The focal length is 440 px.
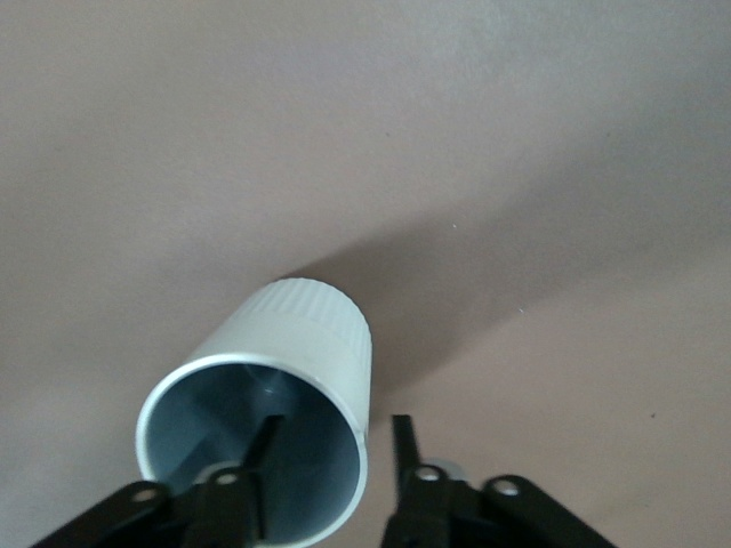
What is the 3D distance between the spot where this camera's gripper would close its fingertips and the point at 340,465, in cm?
1.2

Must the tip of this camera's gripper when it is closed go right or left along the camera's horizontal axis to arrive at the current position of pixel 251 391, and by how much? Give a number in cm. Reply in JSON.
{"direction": "left", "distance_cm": 4.5}

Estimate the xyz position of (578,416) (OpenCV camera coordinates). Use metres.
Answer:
(0.125, 0.083, 0.260)

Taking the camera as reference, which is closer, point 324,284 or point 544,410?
point 324,284

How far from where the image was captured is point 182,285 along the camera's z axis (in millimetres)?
247

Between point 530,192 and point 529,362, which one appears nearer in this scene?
point 530,192

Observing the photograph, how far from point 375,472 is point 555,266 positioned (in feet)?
0.538

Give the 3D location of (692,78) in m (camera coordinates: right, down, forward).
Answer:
(0.150, -0.092, 0.203)

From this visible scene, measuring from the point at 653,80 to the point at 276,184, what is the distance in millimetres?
188

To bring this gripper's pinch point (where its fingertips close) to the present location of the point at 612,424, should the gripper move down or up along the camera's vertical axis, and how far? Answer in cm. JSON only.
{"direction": "down", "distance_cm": 2.9}

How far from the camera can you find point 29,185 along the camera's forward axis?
0.765 feet

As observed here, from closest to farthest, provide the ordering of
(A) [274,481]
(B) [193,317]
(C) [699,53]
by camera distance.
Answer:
(A) [274,481] → (C) [699,53] → (B) [193,317]

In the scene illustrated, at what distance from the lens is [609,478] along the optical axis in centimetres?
27.3

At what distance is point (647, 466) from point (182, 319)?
292 mm

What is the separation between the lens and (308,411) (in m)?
0.210

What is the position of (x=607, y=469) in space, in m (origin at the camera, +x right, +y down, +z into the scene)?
(0.147, 0.120, 0.271)

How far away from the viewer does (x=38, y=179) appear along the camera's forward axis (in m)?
0.232

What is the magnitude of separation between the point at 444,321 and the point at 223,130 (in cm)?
15.4

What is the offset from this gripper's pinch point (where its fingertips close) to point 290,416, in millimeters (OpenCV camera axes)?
(-26, 7, 47)

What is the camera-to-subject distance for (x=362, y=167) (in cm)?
22.4

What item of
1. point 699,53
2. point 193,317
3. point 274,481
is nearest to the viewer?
point 274,481

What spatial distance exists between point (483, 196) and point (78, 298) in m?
0.232

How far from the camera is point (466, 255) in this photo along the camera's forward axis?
0.770 feet

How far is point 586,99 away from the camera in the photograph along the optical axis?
209 millimetres

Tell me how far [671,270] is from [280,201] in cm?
20.9

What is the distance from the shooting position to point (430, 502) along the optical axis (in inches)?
4.05

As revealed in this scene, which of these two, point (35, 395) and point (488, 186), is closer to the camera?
point (488, 186)
